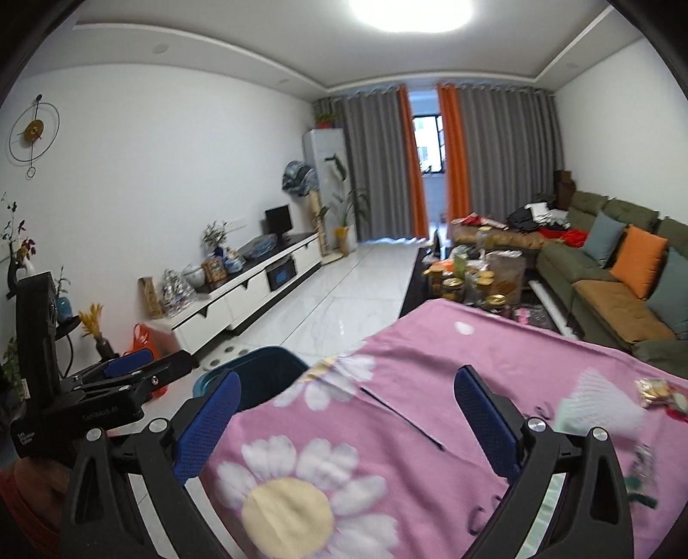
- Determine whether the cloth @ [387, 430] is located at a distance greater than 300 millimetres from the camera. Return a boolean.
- False
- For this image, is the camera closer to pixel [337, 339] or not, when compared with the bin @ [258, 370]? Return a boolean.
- False
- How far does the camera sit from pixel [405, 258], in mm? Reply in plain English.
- The camera sees pixel [405, 258] at a depth of 3125 millimetres.
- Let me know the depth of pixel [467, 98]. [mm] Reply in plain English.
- The distance from the camera to pixel [467, 98] is 2568 millimetres.
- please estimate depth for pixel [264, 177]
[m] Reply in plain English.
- The range from the camera to pixel [264, 177] is 2.648 metres.
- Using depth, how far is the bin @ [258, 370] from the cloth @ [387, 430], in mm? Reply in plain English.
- The distance of the bin @ [258, 370] from the cloth @ [387, 430] is about 323 millimetres.
